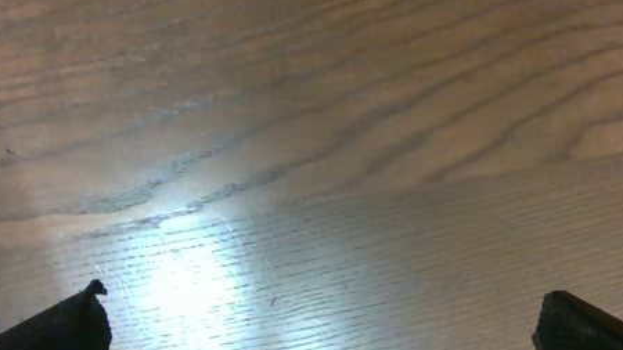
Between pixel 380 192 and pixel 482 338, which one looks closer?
pixel 380 192

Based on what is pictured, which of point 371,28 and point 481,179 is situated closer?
point 371,28

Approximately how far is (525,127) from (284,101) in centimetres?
12.6

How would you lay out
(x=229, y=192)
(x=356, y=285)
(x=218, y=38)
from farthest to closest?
(x=356, y=285) > (x=229, y=192) > (x=218, y=38)

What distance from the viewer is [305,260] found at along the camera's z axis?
0.252 m

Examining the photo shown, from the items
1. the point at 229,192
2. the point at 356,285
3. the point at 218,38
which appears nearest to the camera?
the point at 218,38

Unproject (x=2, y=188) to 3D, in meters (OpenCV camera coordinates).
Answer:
(-0.160, 0.007, 0.232)

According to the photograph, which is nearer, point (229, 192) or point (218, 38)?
point (218, 38)

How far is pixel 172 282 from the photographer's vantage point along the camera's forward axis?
0.254 meters

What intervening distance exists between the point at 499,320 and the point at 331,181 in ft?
0.449

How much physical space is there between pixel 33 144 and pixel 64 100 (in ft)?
0.095

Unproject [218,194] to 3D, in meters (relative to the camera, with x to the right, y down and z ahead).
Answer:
(-0.049, 0.010, 0.238)

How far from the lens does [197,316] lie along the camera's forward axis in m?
0.261

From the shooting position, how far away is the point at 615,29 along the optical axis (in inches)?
8.53

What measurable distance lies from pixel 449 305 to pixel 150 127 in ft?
0.640

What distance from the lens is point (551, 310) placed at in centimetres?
8.7

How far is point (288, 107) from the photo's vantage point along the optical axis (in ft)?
0.735

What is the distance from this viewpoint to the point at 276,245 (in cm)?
24.8

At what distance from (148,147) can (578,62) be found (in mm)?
221

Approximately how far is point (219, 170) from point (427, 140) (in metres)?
0.109

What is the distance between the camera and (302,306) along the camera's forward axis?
26.2 centimetres

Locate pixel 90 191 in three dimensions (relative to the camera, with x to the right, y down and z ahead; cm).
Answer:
(-11.5, 0.9, 23.5)

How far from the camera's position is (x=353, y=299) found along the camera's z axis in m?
0.262
